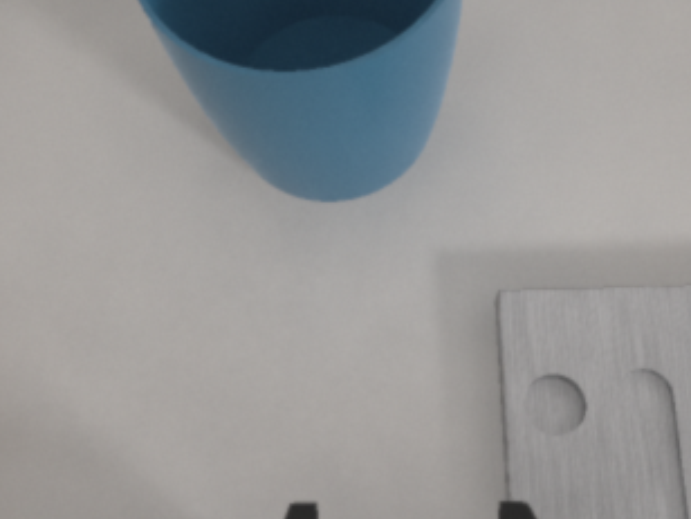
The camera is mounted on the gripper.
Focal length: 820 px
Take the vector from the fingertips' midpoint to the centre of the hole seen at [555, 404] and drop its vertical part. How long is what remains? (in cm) 5.3
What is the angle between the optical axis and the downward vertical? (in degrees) 21
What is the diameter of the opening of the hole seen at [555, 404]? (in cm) 1.8
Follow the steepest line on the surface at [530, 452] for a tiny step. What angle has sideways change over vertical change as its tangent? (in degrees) 90
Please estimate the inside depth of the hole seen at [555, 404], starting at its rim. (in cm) 0.6
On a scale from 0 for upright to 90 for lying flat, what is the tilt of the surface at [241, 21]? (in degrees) 8
